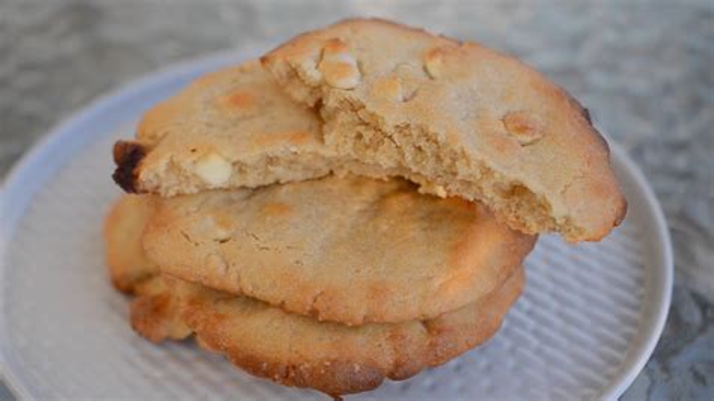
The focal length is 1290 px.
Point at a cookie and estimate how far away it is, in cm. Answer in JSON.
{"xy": [292, 332], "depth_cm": 27.5}
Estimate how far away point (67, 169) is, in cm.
34.2
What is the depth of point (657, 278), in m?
0.30
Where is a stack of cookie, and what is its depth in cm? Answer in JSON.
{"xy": [353, 205], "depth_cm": 28.6}
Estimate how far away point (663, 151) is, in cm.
37.0
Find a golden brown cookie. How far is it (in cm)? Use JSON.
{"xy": [336, 247], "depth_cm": 27.5}
